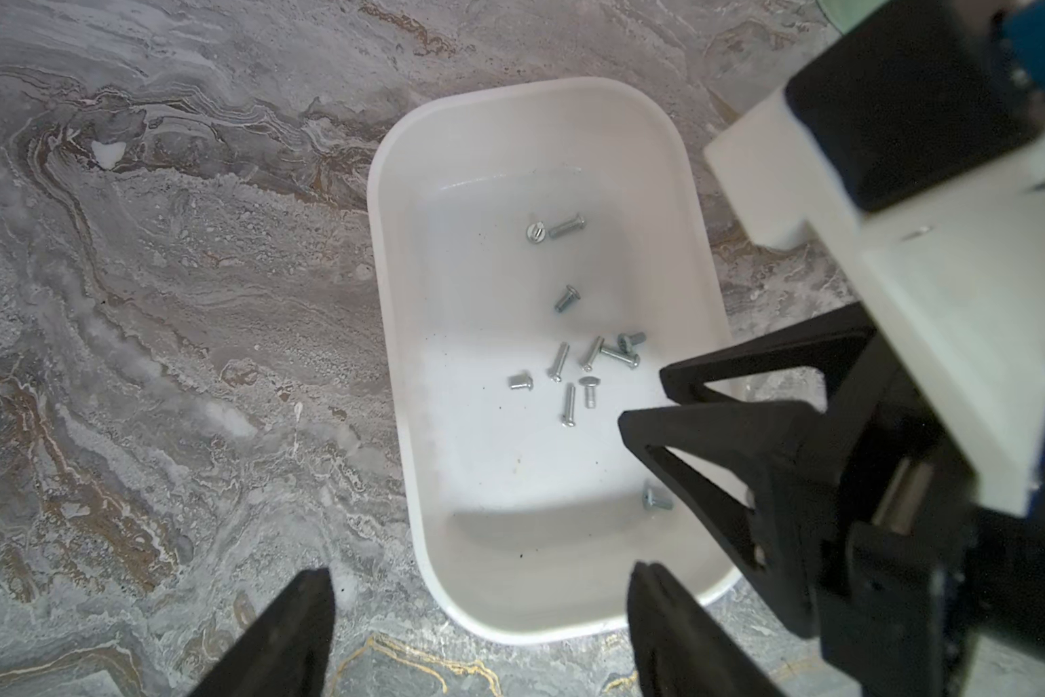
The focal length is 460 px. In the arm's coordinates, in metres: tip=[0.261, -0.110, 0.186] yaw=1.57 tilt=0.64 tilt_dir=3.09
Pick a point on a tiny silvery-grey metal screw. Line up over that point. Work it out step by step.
Tiny silvery-grey metal screw: at (575, 222)
Going straight down, the gripper lands at: (469, 469)
Gap right in the picture: about 0.065 m
Gap up in the picture: about 0.139 m
Picture right, in the arm's axes = (cos(yaw), sin(yaw)) = (cos(1.57), sin(1.57)) = (0.001, 1.000)
Picture up, in the arm's axes = (-sin(yaw), cos(yaw)) = (-1.000, 0.001)
Move = gap right * picture right + gap up * picture up = 0.065 * (0.001, 1.000) + 0.139 * (-1.000, 0.001) = (-0.139, 0.065) m
Goal = tip + move = (0.261, -0.110) + (-0.139, 0.065) = (0.122, -0.045) m
Length of the move = sqrt((-0.139)^2 + 0.065^2) = 0.153 m
Already lined up (within 0.02 m)? 0.153 >= 0.02, so no
